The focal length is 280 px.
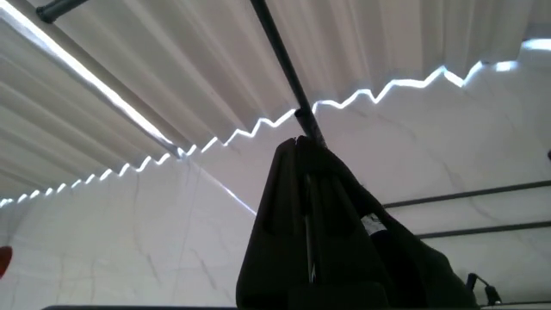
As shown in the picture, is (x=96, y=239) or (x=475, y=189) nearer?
(x=475, y=189)

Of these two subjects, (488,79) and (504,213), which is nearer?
(504,213)

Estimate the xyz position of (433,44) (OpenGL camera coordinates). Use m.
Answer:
(0.705, 0.494, -1.230)

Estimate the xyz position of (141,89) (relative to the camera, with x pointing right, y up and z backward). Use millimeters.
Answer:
(-637, 321, -1350)

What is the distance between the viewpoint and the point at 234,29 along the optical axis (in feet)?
3.576

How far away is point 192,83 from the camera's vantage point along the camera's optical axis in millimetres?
1311

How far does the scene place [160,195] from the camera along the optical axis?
1729mm

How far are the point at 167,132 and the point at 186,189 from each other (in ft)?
1.174

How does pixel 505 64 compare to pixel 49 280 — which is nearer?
pixel 505 64

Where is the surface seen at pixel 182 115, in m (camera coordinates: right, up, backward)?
(-0.492, 0.218, -1.509)

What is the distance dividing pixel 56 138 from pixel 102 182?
1.426 ft

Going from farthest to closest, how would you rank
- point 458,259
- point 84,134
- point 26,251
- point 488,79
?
point 26,251 > point 84,134 > point 488,79 > point 458,259

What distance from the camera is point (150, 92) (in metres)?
1.362

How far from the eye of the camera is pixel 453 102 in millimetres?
1293

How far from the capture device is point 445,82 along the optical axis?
1.362 meters

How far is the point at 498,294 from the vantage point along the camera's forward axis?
88.9 centimetres

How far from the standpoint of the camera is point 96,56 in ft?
3.931

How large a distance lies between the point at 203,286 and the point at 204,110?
2.858 feet

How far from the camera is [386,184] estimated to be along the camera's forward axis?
122.6cm

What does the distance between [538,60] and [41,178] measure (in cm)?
307.9

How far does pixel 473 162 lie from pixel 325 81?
2.400 ft

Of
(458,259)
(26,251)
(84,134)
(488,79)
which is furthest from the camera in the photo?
(26,251)

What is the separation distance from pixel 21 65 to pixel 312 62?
130.3 centimetres
